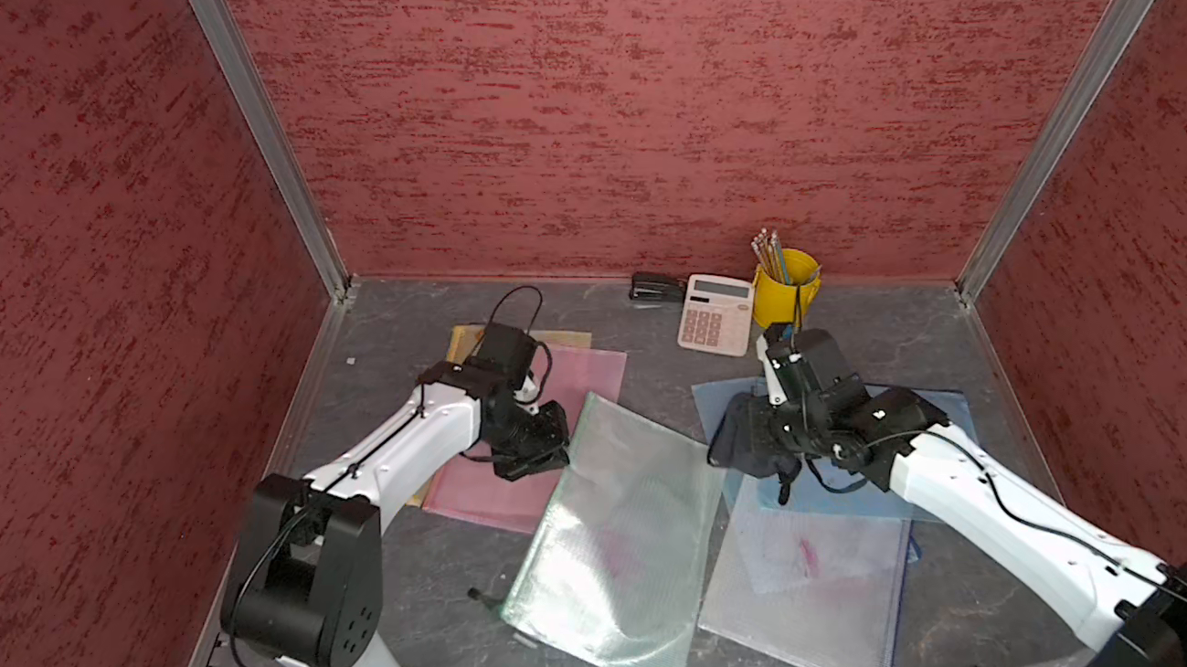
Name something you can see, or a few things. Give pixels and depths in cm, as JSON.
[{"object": "black stapler", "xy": [647, 289], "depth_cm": 120.4}, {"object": "pencils in mug", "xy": [768, 248], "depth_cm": 105.6}]
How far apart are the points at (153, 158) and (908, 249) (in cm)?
114.8
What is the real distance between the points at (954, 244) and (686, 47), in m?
0.63
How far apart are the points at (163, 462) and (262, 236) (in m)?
0.38
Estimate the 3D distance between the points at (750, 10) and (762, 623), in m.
0.80
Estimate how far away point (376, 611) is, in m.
0.50
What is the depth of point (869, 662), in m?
0.82
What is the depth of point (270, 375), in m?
1.05
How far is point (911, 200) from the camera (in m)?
1.12
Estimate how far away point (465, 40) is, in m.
0.91
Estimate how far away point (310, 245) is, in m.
1.17
